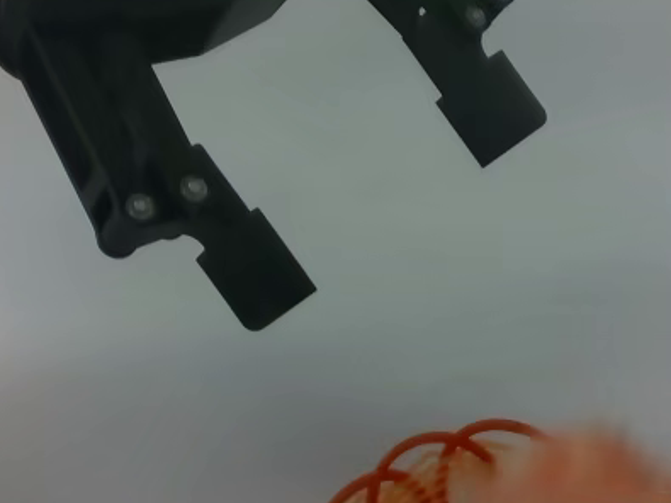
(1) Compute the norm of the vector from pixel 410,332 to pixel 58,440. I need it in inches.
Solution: My estimate is 5.0 in.
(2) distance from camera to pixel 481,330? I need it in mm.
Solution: It's 377 mm away.
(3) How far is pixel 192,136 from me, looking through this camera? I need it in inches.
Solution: 16.8 in.
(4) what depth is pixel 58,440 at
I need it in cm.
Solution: Roughly 34.6 cm.
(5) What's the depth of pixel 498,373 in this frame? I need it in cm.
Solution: It's about 36.7 cm away.
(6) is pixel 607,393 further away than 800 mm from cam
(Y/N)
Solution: N
